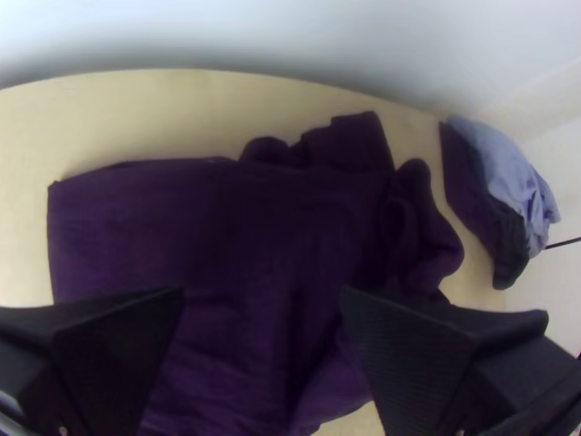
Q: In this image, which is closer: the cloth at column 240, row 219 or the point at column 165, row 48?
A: the cloth at column 240, row 219
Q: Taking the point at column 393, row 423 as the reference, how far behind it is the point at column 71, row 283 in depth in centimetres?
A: 5.0cm
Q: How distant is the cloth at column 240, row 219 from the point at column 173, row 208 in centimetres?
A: 3.7cm
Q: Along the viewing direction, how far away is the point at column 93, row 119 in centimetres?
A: 16.4cm
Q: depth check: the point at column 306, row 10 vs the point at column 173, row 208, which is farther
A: the point at column 306, row 10
